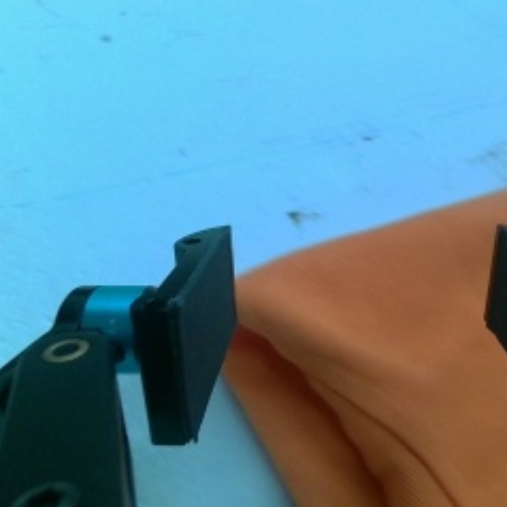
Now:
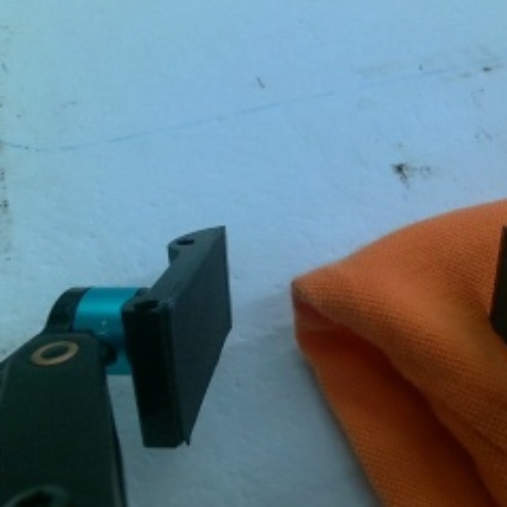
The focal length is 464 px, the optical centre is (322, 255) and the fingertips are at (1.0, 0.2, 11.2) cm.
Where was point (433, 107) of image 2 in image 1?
[322, 168]
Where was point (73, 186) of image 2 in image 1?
[25, 234]
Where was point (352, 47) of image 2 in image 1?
[258, 123]
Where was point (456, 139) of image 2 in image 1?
[341, 192]
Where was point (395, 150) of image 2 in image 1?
[290, 201]
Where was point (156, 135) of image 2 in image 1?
[95, 193]
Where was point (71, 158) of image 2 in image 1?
[22, 213]
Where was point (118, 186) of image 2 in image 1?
[63, 233]
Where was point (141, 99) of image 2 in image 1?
[82, 165]
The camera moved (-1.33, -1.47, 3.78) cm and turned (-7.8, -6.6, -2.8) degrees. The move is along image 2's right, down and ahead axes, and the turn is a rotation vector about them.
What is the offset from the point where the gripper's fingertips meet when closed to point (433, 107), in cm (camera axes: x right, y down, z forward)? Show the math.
In image 1: (322, 168)
Lens distortion: small
With the camera's turn undone = (322, 168) rotated by (7.8, 6.6, 2.8) degrees = (383, 101)
Shift in x = 383 − 433 = -50 px
Pixels from centre = 383 − 322 = 61 px
Depth = (focal length × move right − pixels from centre × move ahead) ÷ shift = (464 × (-1.33) − 61 × 3.78) ÷ (-50) = (-617.12 − 230.58) ÷ (-50) = -847.7 ÷ (-50) = 17.0 cm
Right of the camera = (x − centre x) × depth ÷ focal length = (433 − 322) × 17.0 ÷ 464 = 4.1 cm
Down from the camera = (y − centre y) × depth ÷ focal length = (107 − 255) × 17.0 ÷ 464 = -5.4 cm
Offset = (right, down, depth) − fingertips = (4.1, -5.4, 17.0) − (1.0, 0.2, 11.2) = (3.1, -5.6, 5.8) cm
If I closed now, would that point be between the fingertips? no
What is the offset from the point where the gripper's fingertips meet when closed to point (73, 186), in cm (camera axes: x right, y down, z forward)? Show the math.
In image 1: (25, 234)
Lens distortion: small
With the camera's turn undone = (25, 234) rotated by (7.8, 6.6, 2.8) degrees = (94, 161)
Shift in y = 161 − 186 = -25 px
Pixels from centre = 161 − 255 = -94 px
Depth = (focal length × move down − pixels from centre × move ahead) ÷ shift = (464 × (-1.47) − (-94) × 3.78) ÷ (-25) = (-682.08 − (-355.32)) ÷ (-25) = -326.76 ÷ (-25) = 13.1 cm
Right of the camera = (x − centre x) × depth ÷ focal length = (73 − 322) × 13.1 ÷ 464 = -7.0 cm
Down from the camera = (y − centre y) × depth ÷ focal length = (186 − 255) × 13.1 ÷ 464 = -1.9 cm
Offset = (right, down, depth) − fingertips = (-7.0, -1.9, 13.1) − (1.0, 0.2, 11.2) = (-8.0, -2.1, 1.9) cm
If I closed now, would that point be between the fingertips? no
